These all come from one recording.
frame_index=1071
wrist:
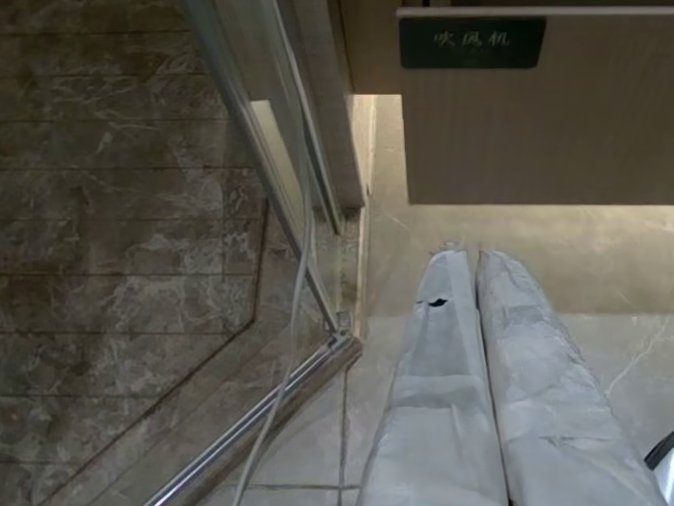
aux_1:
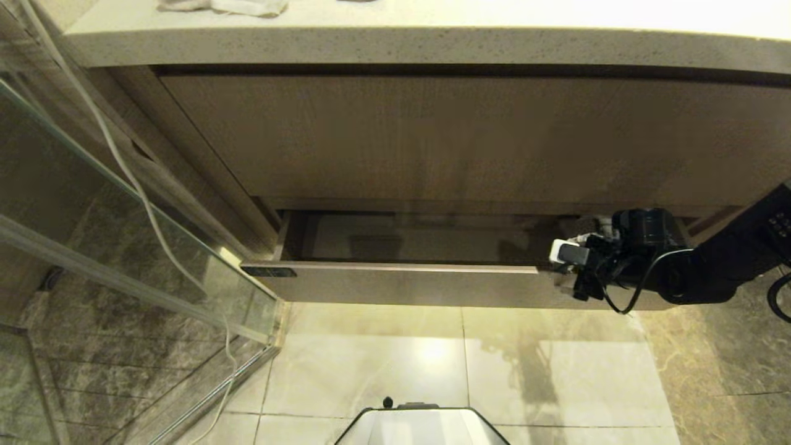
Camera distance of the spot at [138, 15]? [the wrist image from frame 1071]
37.5 in
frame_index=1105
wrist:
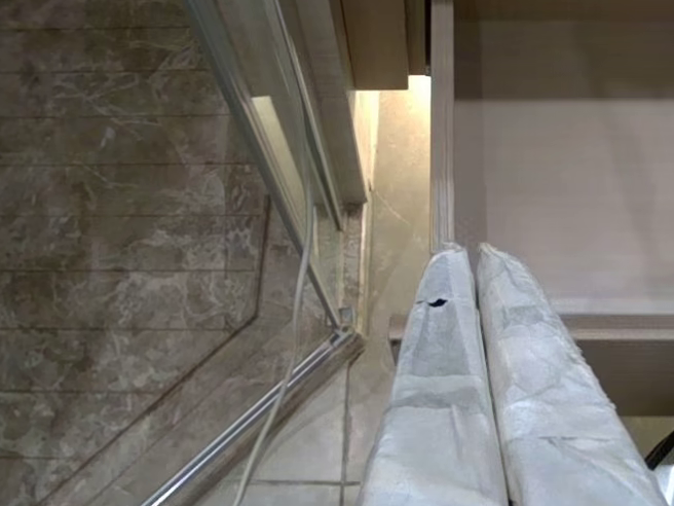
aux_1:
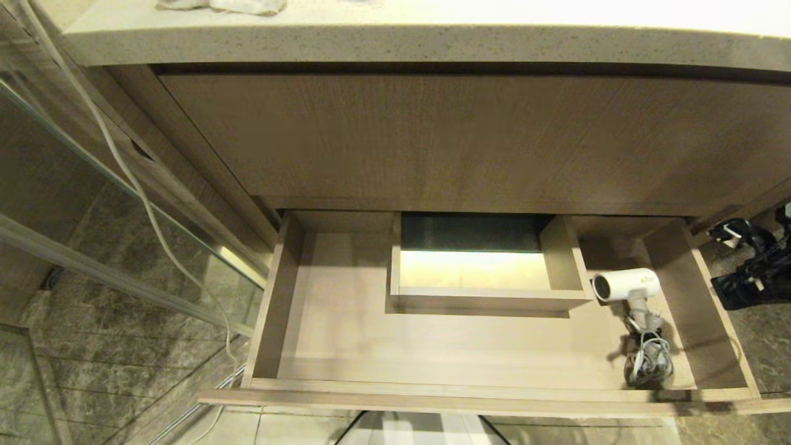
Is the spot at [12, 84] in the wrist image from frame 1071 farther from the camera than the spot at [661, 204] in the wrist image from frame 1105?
yep
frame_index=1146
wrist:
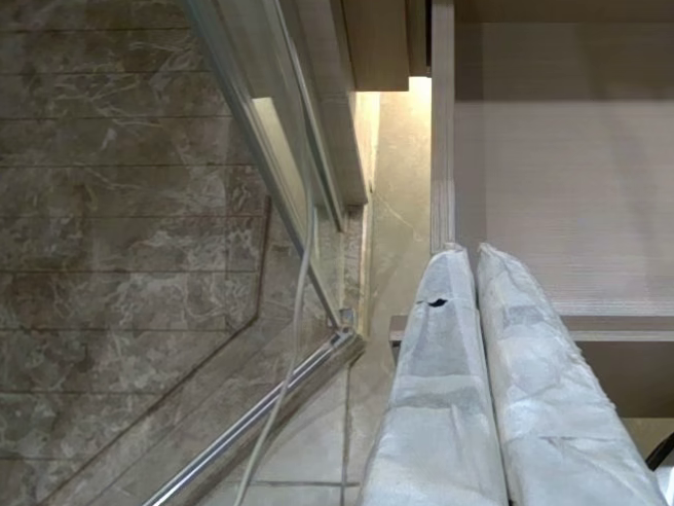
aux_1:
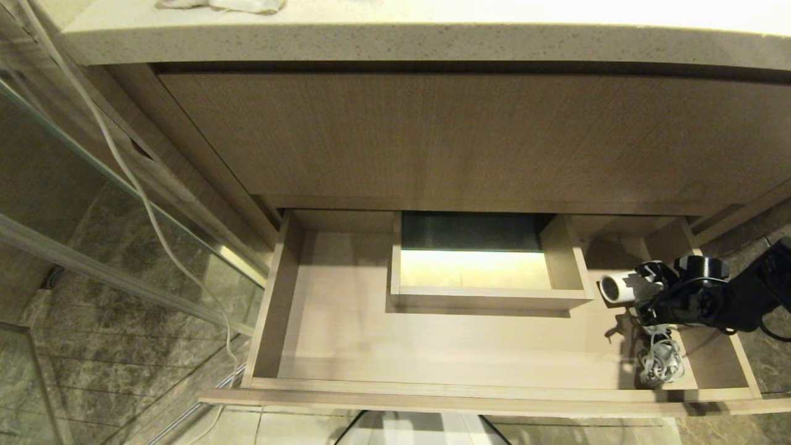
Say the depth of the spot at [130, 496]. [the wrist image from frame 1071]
26.6 in
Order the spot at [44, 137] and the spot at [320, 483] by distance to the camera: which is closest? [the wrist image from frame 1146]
the spot at [320, 483]
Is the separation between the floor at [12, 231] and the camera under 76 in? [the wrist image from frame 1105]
yep
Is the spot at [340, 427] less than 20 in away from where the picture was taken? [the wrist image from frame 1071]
nope
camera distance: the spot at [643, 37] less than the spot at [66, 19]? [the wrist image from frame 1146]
yep
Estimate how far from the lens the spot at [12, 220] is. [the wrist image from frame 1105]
32.9 in
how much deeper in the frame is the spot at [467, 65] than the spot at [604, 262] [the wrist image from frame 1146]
3.5 in
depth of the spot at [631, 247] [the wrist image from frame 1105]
20.0 in
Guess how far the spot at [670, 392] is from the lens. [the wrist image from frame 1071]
26.1 in
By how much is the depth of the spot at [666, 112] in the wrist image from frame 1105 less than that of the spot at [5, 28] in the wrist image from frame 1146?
16.7 in
